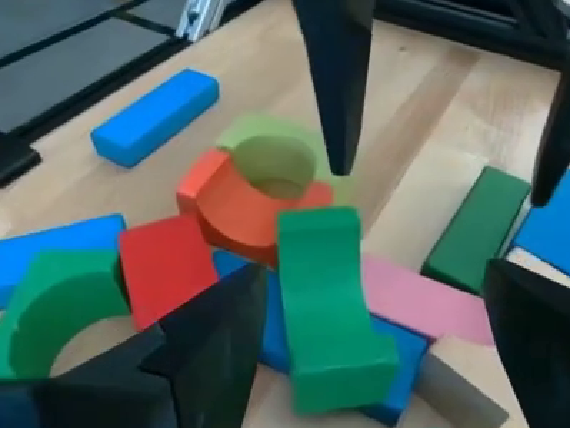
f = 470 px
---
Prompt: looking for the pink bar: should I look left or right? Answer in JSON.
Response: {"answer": "right"}

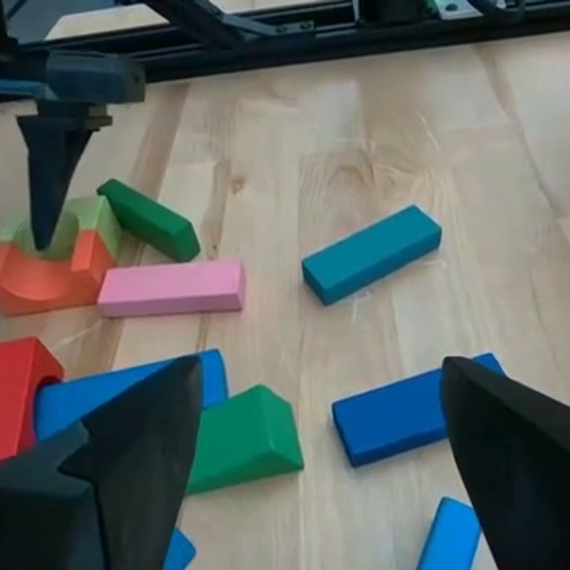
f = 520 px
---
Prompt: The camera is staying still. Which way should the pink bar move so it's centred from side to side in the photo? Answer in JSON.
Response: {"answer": "right"}

